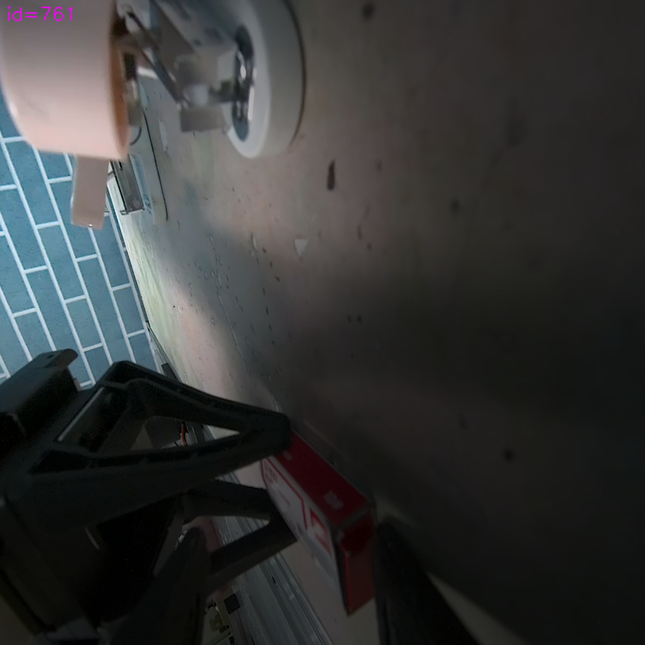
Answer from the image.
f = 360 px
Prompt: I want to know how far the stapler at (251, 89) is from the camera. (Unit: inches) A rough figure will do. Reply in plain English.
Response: Around 3 in.

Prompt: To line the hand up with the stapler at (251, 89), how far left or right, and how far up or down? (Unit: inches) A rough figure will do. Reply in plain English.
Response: You'd go 0 in to the left and 4 in up.

